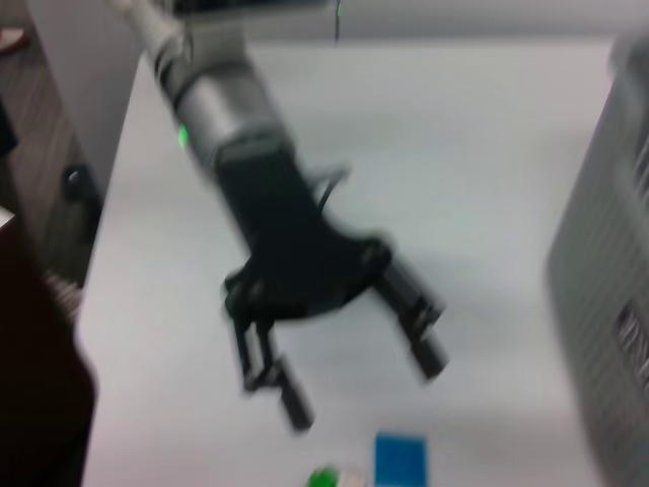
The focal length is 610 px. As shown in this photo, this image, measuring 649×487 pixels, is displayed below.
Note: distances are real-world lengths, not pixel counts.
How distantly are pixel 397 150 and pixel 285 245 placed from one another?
0.30m

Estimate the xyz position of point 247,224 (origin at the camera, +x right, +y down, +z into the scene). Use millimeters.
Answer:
(-40, -11, 300)

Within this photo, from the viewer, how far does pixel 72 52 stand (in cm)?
79.8

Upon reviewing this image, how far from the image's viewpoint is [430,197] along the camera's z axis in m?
0.52

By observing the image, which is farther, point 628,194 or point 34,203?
point 34,203

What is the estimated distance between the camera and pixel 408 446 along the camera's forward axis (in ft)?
1.22

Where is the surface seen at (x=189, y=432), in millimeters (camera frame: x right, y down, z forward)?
(-89, 117, 390)

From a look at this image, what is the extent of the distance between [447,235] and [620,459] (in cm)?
20.5

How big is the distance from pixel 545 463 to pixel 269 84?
0.44 metres

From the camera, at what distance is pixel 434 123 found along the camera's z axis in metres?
0.59

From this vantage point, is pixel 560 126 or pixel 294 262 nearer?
pixel 294 262

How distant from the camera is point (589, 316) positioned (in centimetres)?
39.5

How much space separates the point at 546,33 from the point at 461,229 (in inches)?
13.12

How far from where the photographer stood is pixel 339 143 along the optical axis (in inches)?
22.56

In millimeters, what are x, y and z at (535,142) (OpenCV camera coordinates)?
(189, -96, 570)

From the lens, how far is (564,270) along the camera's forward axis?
1.448 ft

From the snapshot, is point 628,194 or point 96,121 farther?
point 96,121

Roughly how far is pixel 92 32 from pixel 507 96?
1.683 feet

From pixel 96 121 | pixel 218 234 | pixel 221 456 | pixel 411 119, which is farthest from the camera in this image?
pixel 96 121

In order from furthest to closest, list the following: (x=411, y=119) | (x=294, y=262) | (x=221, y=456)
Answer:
(x=411, y=119), (x=221, y=456), (x=294, y=262)

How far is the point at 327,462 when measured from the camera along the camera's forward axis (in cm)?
37.5

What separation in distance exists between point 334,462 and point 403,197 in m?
0.24

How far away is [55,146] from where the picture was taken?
1651mm
